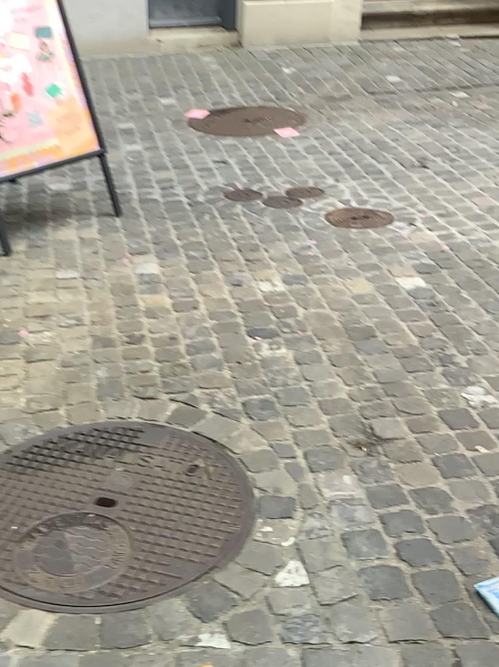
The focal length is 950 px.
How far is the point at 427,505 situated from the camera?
7.66 feet

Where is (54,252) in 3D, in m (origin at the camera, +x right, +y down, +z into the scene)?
(-0.81, -0.34, 3.87)

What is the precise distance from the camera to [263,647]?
1.92 metres

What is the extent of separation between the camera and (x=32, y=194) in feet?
14.7

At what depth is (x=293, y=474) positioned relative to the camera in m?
2.46

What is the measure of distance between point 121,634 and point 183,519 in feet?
1.31

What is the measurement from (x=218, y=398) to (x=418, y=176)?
7.61 ft

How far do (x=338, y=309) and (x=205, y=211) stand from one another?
1172mm

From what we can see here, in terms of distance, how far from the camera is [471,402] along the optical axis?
276 cm

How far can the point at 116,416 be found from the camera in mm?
2717

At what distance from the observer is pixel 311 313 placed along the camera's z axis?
330cm

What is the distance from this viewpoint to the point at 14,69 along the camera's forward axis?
3648mm

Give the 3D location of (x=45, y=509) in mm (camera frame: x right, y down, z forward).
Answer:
(-494, 425, 2320)

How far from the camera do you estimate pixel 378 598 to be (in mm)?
2051

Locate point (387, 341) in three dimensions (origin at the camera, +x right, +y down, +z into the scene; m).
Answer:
(0.45, 0.02, 3.12)
